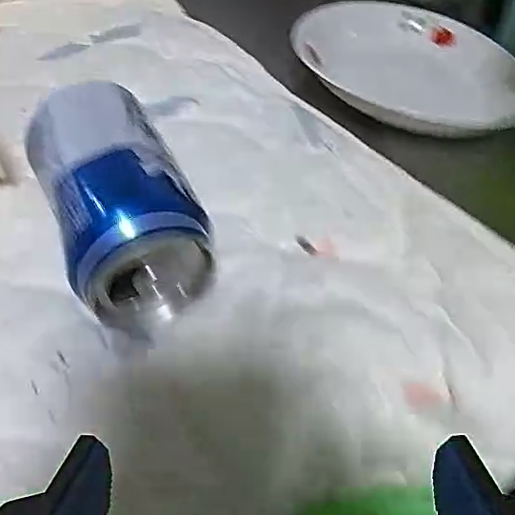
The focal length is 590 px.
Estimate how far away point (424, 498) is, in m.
0.256
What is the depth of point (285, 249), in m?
0.292
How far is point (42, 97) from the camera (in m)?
0.365
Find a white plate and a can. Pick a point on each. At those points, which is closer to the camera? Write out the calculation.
White plate: at (388, 59), depth ≈ 43.4 cm
Can: at (134, 227), depth ≈ 21.4 cm
Compare the depths: 21.4 < 43.4
Answer: can
